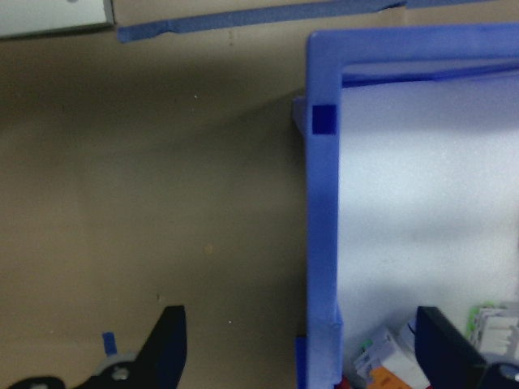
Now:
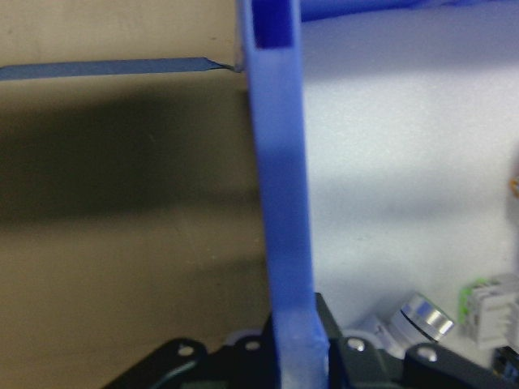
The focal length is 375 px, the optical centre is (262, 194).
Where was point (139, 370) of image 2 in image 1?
on the gripper
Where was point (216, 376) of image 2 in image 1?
on the gripper
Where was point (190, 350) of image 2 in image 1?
on the gripper
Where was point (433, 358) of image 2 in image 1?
on the gripper
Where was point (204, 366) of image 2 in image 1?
on the gripper
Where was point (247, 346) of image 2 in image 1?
on the gripper
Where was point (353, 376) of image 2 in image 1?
on the gripper
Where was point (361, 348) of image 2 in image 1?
on the gripper
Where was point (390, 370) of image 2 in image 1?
on the gripper
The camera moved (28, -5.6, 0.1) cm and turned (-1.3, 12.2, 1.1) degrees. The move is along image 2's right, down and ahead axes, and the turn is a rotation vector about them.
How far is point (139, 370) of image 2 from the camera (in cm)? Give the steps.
Match in image 1: it moves with the camera, so can't triangulate
Depth ≈ 10.0 cm
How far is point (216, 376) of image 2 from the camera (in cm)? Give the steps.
Match in image 1: it moves with the camera, so can't triangulate
Depth ≈ 9.9 cm
